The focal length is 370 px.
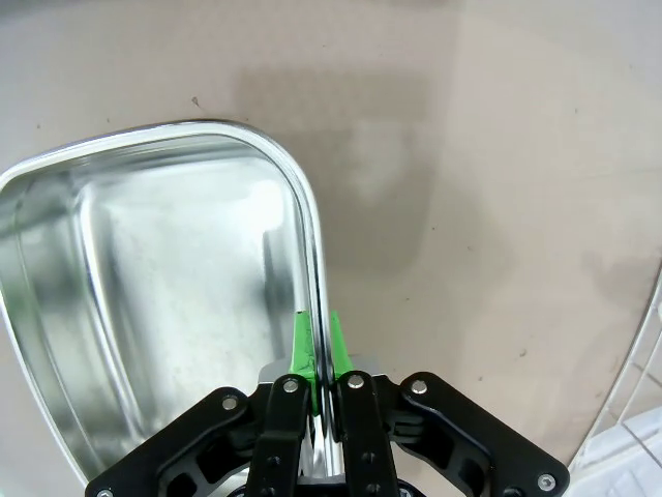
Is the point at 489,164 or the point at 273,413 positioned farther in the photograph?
the point at 489,164

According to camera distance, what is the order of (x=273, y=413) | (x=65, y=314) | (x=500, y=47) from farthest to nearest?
(x=65, y=314), (x=500, y=47), (x=273, y=413)

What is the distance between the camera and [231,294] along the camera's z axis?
16.6 centimetres

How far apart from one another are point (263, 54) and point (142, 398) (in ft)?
0.603

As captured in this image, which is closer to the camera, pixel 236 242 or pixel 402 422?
pixel 402 422

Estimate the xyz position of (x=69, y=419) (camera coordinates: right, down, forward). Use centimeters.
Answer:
(-15.3, 9.6, 16.8)

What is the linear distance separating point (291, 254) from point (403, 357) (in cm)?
7.3

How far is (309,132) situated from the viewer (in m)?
0.145

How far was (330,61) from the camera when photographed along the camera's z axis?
0.136 metres

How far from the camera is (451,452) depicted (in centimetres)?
8.8

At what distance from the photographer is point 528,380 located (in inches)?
7.12

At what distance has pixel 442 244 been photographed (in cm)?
15.9

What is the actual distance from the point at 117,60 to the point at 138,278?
0.335 feet

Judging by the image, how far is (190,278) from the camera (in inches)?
6.41

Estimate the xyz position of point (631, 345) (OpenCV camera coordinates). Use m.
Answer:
(0.188, 0.055, 0.177)

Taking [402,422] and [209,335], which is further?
[209,335]

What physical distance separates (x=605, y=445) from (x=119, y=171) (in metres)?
0.313

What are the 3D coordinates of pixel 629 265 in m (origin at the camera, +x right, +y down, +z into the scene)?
(0.165, 0.005, 0.161)

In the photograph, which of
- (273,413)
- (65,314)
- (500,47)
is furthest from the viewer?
(65,314)

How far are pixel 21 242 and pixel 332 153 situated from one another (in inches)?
6.53

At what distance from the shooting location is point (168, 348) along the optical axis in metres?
0.173

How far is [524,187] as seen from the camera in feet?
0.494

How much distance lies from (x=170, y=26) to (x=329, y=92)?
77 mm
